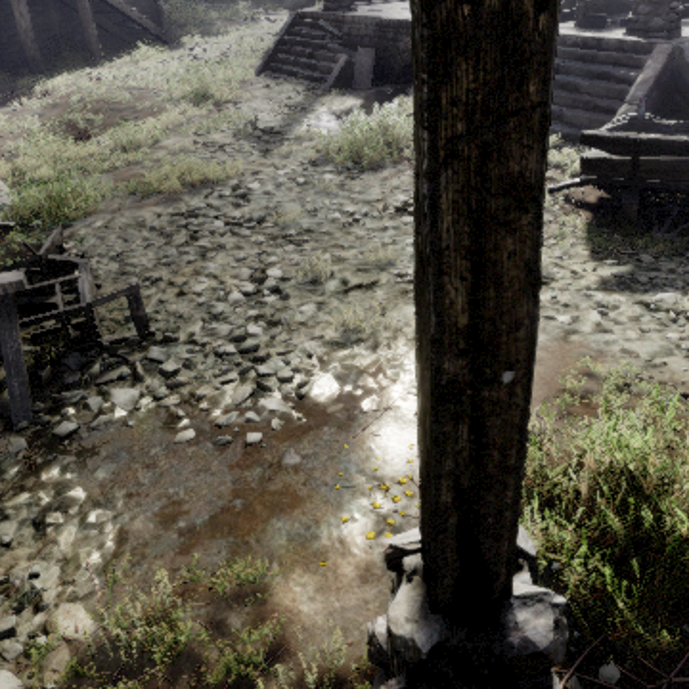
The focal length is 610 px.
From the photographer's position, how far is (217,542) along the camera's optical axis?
4141 millimetres

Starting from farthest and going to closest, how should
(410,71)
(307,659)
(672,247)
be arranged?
1. (410,71)
2. (672,247)
3. (307,659)

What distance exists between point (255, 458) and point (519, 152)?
376cm

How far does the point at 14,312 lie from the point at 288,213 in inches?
156

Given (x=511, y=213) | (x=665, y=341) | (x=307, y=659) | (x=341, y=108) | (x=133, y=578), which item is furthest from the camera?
(x=341, y=108)

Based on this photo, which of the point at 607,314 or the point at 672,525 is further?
the point at 607,314

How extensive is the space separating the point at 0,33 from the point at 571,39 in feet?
62.9

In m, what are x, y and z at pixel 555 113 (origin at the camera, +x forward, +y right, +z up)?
(10.35, 3.83, 4.18)

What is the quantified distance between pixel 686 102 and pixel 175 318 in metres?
8.85

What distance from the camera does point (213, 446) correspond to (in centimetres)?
484

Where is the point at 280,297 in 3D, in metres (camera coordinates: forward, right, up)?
(6.52, -0.66, 0.53)

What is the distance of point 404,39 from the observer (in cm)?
1405

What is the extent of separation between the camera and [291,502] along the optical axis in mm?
4340

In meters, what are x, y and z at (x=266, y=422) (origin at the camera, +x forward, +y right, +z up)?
(5.01, -0.59, -0.57)

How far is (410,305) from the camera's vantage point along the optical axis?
624 cm

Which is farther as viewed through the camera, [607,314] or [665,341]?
[607,314]

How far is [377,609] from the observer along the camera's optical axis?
367cm

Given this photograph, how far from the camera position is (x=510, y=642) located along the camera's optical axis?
2.15 meters

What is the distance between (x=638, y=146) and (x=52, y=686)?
7.14m

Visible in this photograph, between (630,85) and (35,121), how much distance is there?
1420cm

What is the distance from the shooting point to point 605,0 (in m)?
11.4

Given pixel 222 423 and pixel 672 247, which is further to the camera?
pixel 672 247

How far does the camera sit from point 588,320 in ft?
18.9
